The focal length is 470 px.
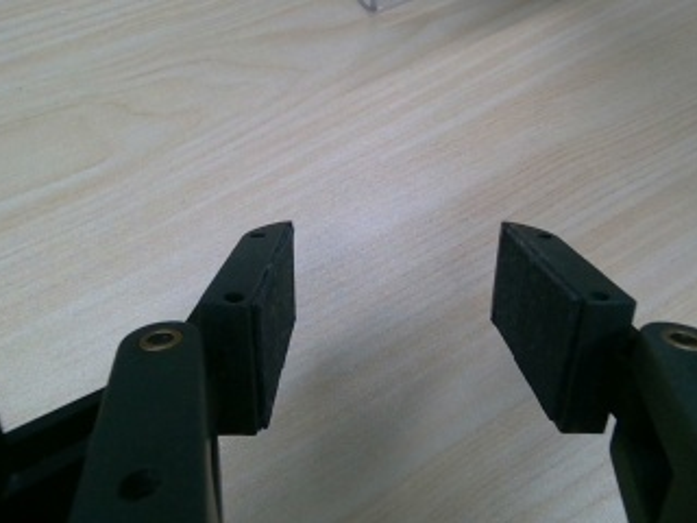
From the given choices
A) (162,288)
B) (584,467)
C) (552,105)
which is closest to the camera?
(584,467)

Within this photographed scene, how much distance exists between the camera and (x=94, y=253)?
13.7cm

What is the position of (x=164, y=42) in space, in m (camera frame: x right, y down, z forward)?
(-0.067, -0.080, 0.176)

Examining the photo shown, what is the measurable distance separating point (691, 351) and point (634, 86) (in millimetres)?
138

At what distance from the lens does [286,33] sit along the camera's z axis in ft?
0.58

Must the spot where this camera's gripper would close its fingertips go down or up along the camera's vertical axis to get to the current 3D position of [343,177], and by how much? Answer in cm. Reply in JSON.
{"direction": "up", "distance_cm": 2.2}

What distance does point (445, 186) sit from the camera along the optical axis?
148mm

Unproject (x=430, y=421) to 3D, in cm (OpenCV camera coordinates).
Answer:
(2.0, 4.0, 11.7)

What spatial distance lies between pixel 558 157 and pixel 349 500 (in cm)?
12.1

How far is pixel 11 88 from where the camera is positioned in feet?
0.54

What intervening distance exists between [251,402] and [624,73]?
6.89 inches

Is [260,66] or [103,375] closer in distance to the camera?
[103,375]

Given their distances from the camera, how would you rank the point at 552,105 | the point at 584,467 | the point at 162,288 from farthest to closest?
the point at 552,105 → the point at 162,288 → the point at 584,467

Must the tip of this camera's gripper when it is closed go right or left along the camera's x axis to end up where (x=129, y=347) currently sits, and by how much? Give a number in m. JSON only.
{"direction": "left", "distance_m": 0.041}

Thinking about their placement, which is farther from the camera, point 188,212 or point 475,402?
point 188,212

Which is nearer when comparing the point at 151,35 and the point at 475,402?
the point at 475,402

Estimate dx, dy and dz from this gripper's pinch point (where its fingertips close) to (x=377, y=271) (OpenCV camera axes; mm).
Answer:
(0, 7, 27)

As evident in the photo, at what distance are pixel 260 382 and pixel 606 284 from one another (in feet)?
0.20

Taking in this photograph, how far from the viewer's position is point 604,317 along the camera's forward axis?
0.07 metres

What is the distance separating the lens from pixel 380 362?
12.3 cm

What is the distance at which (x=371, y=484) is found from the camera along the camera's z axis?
0.11 meters

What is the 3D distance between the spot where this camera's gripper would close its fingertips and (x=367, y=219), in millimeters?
36

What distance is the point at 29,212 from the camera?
0.14 m

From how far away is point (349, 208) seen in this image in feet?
0.47

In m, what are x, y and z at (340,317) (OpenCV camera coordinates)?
(-0.002, 0.015, 0.129)

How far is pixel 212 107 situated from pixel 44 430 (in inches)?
4.77

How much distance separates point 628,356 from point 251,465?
0.09 m
